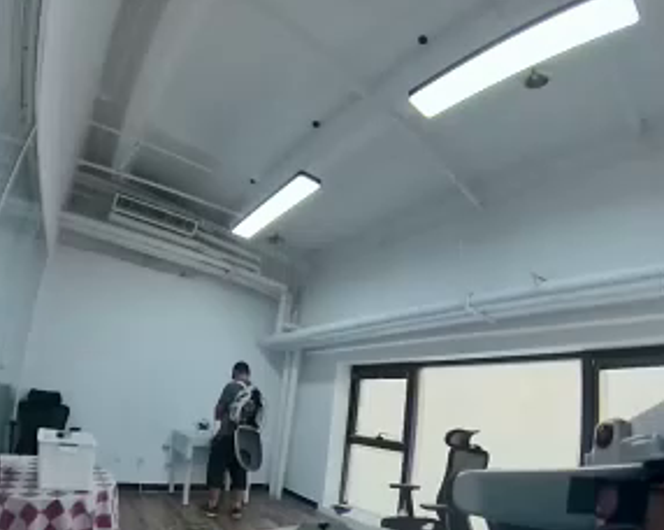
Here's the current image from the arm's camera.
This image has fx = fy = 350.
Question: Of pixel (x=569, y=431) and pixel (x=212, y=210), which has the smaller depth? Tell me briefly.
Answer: It looks like pixel (x=569, y=431) is nearer.

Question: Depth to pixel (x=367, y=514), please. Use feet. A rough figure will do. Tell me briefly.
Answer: Estimated at 10 feet.

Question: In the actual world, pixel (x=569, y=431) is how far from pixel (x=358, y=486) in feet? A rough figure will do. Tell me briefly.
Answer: Around 8 feet, point to point.

